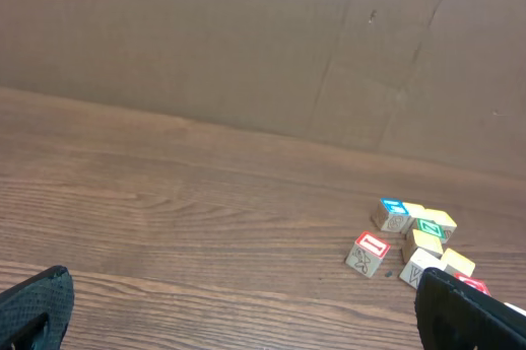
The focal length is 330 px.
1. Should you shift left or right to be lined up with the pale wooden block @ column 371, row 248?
Right, no doubt.
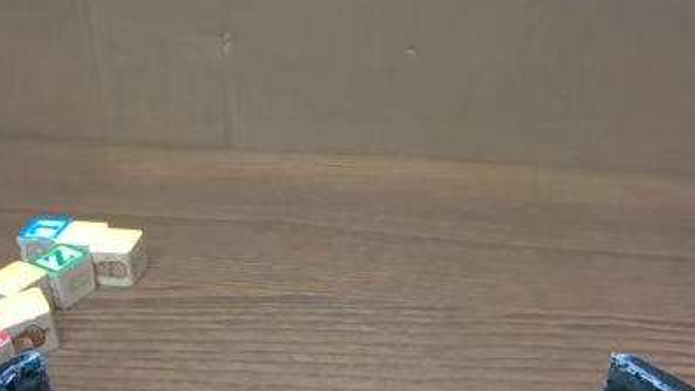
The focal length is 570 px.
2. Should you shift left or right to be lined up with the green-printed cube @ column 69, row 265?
Left, no doubt.
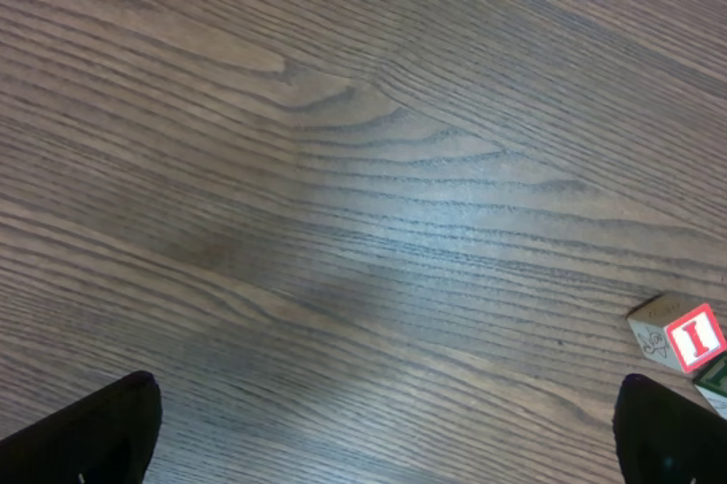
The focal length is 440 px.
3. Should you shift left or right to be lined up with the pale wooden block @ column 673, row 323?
Right, no doubt.
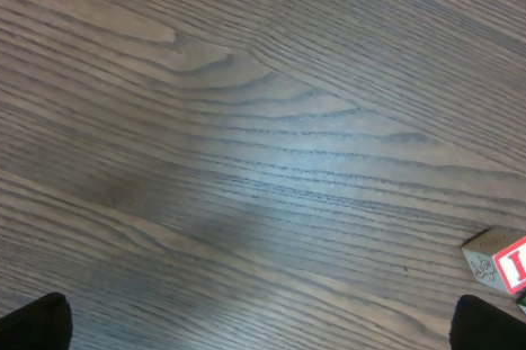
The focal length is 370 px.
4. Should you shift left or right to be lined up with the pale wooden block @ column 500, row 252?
Right, no doubt.
